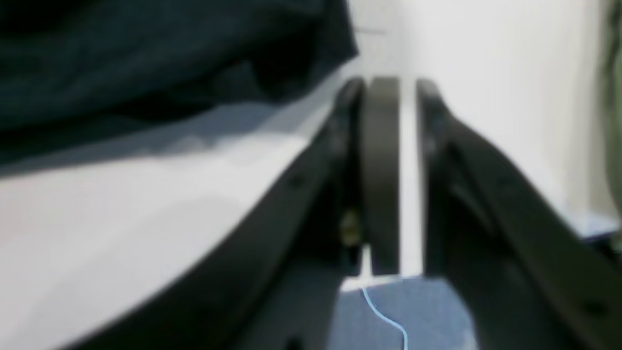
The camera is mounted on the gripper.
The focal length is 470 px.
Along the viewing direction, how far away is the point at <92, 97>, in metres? It's about 0.134 metres away.
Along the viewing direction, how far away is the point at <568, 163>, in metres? It's about 0.179 metres away.
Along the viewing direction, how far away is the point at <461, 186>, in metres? It's about 0.082 metres away.
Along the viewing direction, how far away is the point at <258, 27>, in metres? It's about 0.123 metres away.
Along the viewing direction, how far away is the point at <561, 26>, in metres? It's about 0.170 metres away.
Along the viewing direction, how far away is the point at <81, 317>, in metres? It's about 0.162 metres away.
